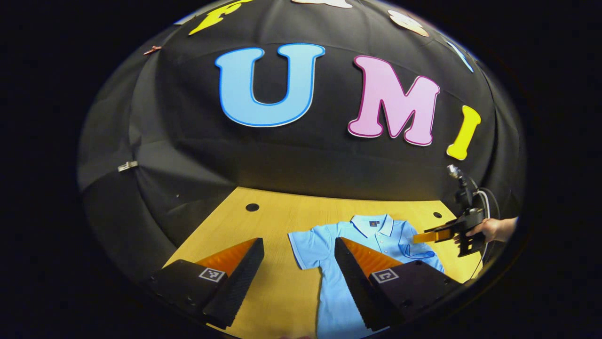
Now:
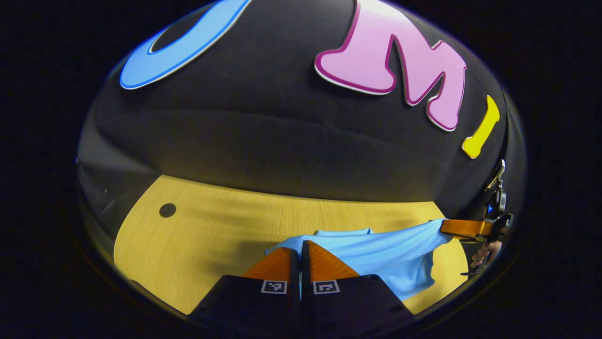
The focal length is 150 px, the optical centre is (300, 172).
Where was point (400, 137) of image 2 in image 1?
[392, 155]
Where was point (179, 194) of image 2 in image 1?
[256, 199]
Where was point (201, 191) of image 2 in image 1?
[274, 197]
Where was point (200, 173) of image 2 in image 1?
[279, 184]
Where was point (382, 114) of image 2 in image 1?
[379, 145]
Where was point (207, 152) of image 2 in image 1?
[290, 170]
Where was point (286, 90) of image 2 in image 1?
[335, 140]
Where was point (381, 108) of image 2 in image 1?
[378, 143]
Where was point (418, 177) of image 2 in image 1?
[414, 178]
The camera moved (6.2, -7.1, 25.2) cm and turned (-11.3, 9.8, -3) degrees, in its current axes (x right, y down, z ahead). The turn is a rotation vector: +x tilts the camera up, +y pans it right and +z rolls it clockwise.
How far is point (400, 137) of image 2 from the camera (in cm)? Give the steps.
In image 1: (392, 155)
Lens distortion: too large to triangulate
Depth: about 23.1 cm
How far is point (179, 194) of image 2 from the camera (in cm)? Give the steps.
In image 1: (256, 199)
Lens distortion: too large to triangulate
Depth: about 32.9 cm
